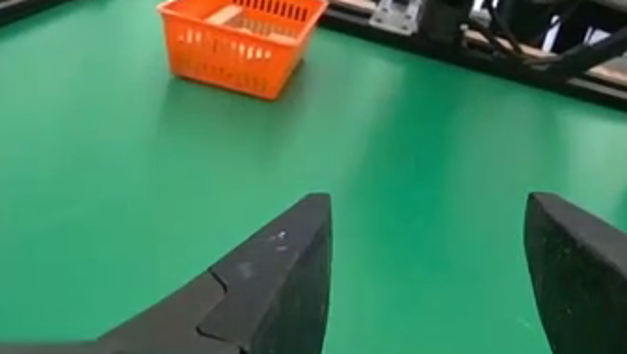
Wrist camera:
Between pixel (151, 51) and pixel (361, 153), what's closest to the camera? Pixel (361, 153)
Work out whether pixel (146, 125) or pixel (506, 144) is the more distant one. Pixel (506, 144)
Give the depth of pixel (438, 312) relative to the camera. Around 0.322 m
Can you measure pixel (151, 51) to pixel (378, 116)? Around 0.205 m
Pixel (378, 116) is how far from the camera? Around 0.513 m
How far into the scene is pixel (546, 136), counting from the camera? Around 0.550 m
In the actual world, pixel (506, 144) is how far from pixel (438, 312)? Around 0.242 m
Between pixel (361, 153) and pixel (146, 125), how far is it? Around 0.155 m
